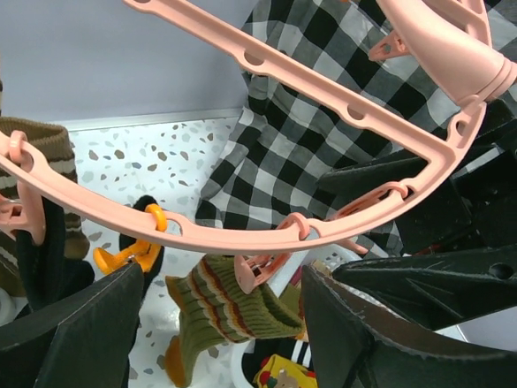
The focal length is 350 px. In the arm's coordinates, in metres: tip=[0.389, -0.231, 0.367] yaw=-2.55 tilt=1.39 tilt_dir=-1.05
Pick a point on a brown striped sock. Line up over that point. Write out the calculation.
Brown striped sock: pixel (5, 277)
Going straight down, the gripper lands at: (128, 368)
Error right in the picture ≈ -0.150 m
Error up in the picture ≈ 0.080 m
Picture right, in the arm's axes = (cos(yaw), sin(yaw)) = (cos(-2.55), sin(-2.55)) = (-0.830, -0.558)
Picture up, in the arm's axes = (-sin(yaw), cos(yaw)) = (0.558, -0.830)
Move = error right · picture right + error up · picture up = -0.150 · (-0.830, -0.558) + 0.080 · (0.558, -0.830) = (0.169, 0.017) m
Goal = tip + move = (0.389, -0.231) + (0.169, 0.017) = (0.558, -0.214) m
Length of the move = √(0.169² + 0.017²) = 0.170 m
Lined up before the move (within 0.02 m)? 0.170 ≥ 0.02, so no
